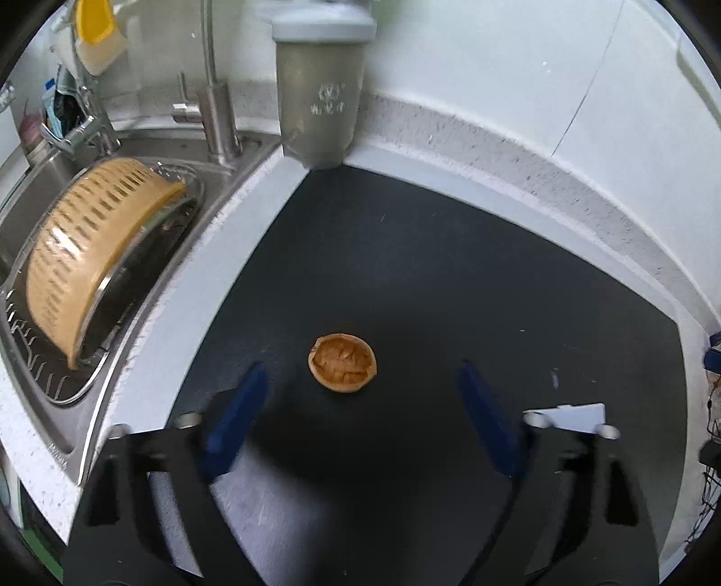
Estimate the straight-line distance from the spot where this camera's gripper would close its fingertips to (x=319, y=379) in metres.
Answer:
0.03

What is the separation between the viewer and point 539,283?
8.63 inches

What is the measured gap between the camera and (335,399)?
152 mm

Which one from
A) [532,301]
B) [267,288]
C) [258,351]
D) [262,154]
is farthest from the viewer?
[262,154]

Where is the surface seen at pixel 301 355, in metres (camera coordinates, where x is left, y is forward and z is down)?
(0.035, 0.163, 0.039)

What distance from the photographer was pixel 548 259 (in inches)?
9.38

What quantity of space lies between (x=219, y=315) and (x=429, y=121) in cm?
28.5

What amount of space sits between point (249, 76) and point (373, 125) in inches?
7.23

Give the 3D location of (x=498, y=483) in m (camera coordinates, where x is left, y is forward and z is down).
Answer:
(-0.090, 0.131, 0.124)

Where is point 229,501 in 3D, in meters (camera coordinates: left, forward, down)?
(0.074, 0.110, 0.119)

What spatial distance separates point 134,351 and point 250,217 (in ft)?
0.46

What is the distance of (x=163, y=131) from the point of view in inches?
11.36

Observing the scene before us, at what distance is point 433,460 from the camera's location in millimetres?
139

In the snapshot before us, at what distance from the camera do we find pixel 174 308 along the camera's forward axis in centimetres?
16.4

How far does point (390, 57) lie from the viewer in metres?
0.22

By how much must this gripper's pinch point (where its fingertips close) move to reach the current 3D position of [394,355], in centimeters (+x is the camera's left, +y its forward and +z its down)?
(-2.2, 4.0, 0.5)

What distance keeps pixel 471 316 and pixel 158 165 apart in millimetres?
385

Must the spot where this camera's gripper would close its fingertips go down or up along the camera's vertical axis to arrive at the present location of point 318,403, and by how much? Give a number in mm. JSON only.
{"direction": "down", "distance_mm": 29}

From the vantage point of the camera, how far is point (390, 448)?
14.1 centimetres

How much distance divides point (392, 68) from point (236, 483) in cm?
38.2

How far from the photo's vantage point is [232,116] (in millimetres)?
225

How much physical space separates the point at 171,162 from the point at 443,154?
33.4cm

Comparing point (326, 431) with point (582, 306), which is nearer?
point (326, 431)

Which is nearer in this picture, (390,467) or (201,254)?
(390,467)

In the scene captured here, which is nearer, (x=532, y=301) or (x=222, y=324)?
(x=222, y=324)

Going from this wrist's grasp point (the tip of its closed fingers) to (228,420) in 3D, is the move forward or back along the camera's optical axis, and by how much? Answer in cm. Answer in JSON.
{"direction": "back", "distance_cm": 5.7}

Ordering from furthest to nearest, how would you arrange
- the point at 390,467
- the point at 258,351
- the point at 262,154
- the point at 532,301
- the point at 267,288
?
the point at 262,154 > the point at 532,301 > the point at 267,288 > the point at 258,351 > the point at 390,467
